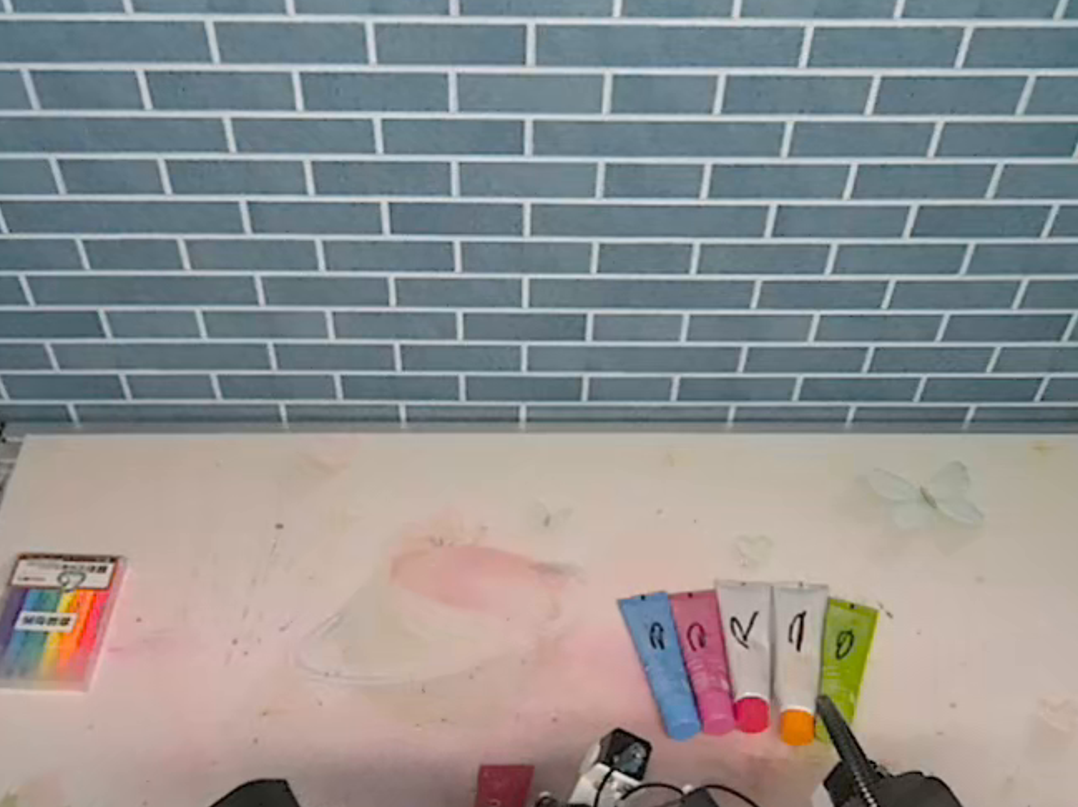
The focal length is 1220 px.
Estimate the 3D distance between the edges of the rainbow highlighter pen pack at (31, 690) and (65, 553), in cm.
12.5
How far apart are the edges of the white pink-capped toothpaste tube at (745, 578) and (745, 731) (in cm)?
15.4
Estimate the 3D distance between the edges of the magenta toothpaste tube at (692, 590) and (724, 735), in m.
0.145
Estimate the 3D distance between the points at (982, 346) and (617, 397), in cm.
36.1
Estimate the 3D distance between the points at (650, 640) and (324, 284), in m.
0.446
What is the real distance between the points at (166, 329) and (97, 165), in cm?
18.2
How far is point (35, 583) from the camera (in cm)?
109.2
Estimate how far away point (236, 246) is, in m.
1.101
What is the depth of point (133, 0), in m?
0.929
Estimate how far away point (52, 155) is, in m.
1.032
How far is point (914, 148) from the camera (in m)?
1.031
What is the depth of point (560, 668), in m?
1.055
